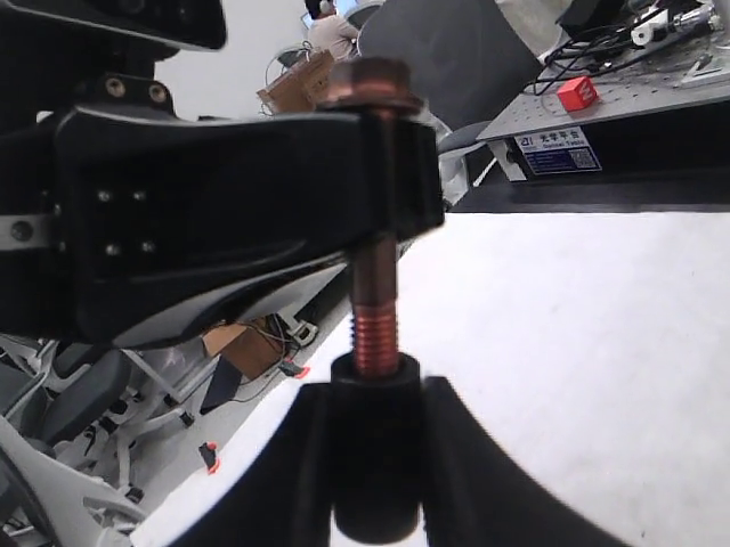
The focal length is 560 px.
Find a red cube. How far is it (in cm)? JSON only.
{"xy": [577, 90], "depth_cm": 67.5}
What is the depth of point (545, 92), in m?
0.784
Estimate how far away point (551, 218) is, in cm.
64.4
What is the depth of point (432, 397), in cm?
10.3
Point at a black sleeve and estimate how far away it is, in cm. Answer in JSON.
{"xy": [373, 450], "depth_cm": 10.0}
